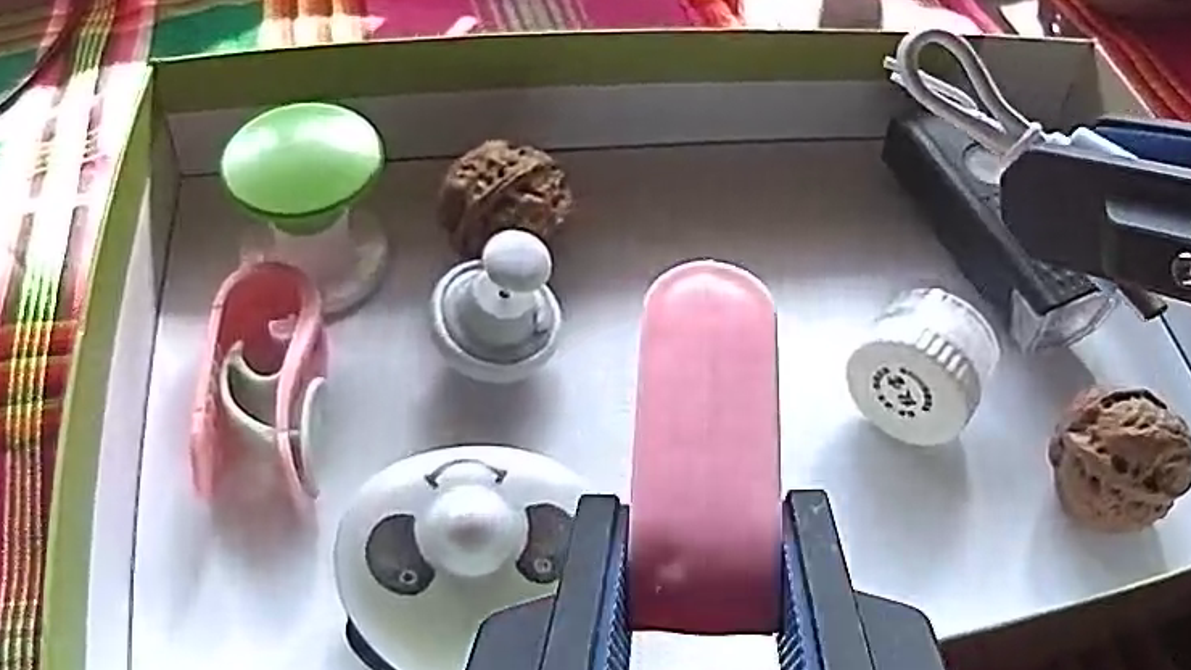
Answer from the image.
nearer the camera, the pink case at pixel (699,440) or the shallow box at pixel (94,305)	the pink case
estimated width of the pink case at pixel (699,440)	0.7 in
